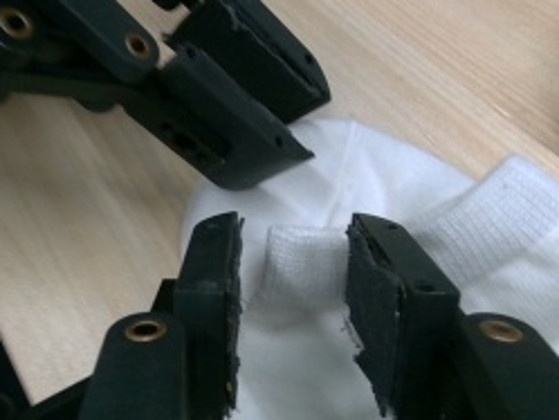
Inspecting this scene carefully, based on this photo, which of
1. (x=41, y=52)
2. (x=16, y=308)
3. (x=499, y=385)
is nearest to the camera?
(x=499, y=385)

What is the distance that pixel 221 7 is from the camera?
117 mm

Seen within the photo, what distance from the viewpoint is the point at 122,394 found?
52 mm

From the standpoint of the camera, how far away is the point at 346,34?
0.538 ft

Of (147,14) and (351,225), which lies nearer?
(351,225)

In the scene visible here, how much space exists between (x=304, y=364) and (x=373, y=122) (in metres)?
0.073

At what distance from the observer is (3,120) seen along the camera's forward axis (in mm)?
155

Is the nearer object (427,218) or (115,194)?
(427,218)

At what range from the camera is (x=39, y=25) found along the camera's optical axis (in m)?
0.080

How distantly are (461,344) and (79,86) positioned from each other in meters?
0.077

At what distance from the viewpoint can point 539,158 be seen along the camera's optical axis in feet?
0.448

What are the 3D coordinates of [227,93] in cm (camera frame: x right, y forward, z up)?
(-1.1, 10.4, 2.5)

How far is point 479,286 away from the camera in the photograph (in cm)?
9.1

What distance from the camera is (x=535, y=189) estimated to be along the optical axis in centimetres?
9.8

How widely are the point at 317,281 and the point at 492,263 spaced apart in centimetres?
3.5

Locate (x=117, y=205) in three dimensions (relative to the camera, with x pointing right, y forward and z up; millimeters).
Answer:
(-46, 137, 1)

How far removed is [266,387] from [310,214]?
45mm

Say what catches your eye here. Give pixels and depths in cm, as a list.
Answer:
- flat white cotton sock (497, 279): 9.6 cm
